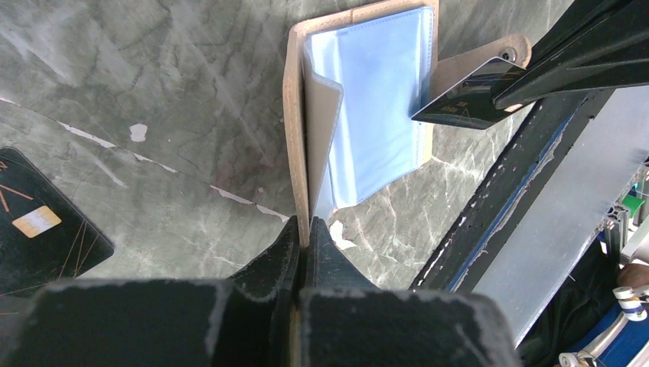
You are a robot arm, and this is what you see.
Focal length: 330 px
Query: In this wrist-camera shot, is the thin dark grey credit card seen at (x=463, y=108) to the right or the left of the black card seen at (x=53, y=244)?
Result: right
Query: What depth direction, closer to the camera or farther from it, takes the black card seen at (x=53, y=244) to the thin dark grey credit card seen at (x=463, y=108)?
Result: farther
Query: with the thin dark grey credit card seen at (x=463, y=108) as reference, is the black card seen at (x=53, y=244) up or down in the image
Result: down
